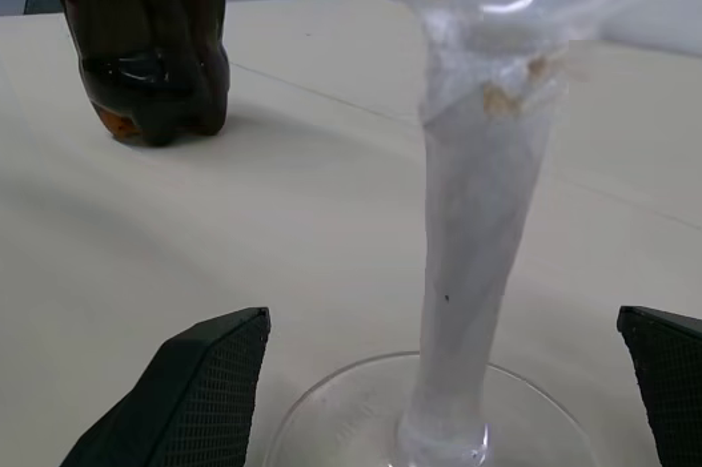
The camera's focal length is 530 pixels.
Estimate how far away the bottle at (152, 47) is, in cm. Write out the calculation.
Real size ≈ 6.0 cm
Edge pixels: (78, 51), (221, 44)
Apparent size = √((221 − 78)² + (51 − 44)²) = 143 px
Distance from the camera = focal length × real size ÷ apparent size = 530 × 6.0 ÷ 143 = 22.2 cm
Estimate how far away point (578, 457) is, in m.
0.111
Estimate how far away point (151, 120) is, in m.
0.240
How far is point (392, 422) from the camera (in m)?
0.118
